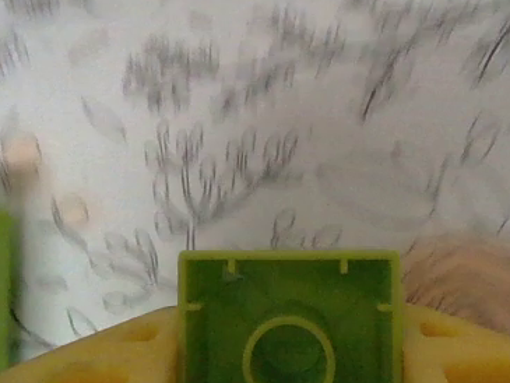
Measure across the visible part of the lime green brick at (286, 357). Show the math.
Physical size: about 3.0 cm
Edges: (180, 357), (401, 357)
Apparent size = 401 - 180 = 221 px
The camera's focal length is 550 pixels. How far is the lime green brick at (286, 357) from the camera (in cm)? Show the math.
Distance from the camera = focal length * physical size / apparent size = 550 * 3.0 / 221 = 7.5 cm
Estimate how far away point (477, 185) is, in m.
0.12
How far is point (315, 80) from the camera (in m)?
0.12
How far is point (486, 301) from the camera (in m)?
0.11
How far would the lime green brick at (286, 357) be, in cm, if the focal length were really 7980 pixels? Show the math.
Distance from the camera = focal length * physical size / apparent size = 7980 * 3.0 / 221 = 108.3 cm
